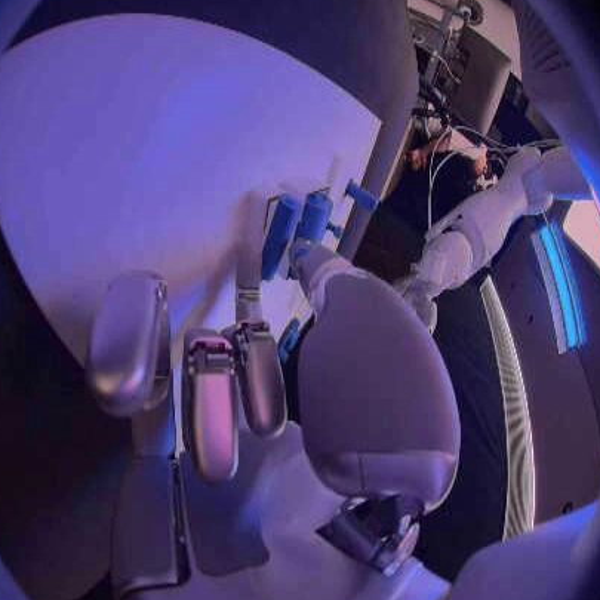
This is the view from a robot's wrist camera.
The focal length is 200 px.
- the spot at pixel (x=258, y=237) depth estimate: 12.9 cm
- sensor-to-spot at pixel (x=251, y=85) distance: 7.2 cm
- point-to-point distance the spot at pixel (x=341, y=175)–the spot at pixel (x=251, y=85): 16.7 cm
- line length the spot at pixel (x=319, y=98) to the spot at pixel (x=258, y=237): 9.4 cm
